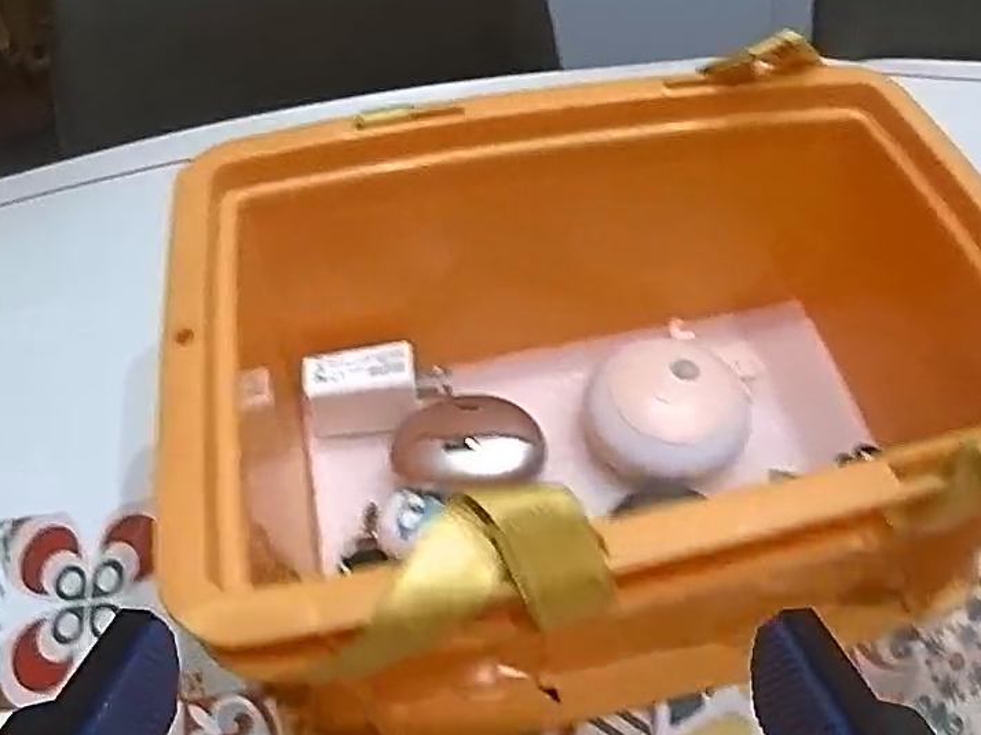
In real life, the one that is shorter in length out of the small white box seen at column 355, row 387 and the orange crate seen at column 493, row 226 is the small white box.
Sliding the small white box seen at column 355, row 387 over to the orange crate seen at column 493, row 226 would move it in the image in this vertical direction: up.
